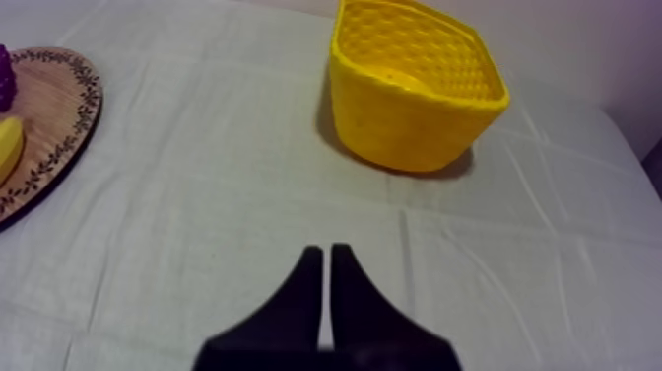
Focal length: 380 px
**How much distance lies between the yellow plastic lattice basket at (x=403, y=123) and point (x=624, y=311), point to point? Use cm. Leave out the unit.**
33.6

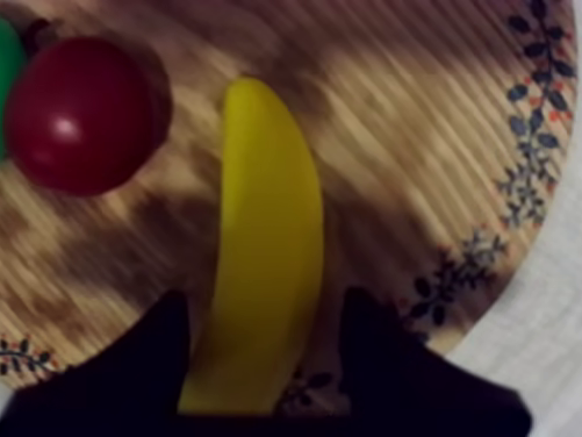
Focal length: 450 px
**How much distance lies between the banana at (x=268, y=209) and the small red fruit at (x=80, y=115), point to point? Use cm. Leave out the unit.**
5.6

